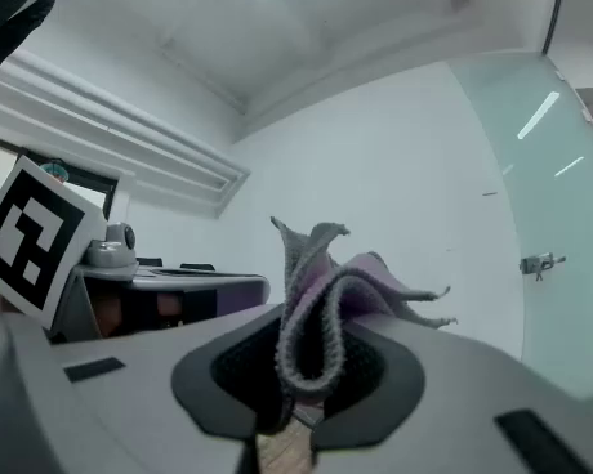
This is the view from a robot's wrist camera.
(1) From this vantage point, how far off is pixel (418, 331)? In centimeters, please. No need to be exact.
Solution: 7
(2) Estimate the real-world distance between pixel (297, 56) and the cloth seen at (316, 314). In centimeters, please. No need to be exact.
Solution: 276
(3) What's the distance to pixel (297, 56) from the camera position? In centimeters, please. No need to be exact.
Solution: 176
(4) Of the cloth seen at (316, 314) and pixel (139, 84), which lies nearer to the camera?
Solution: cloth seen at (316, 314)
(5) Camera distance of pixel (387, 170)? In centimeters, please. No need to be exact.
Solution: 114
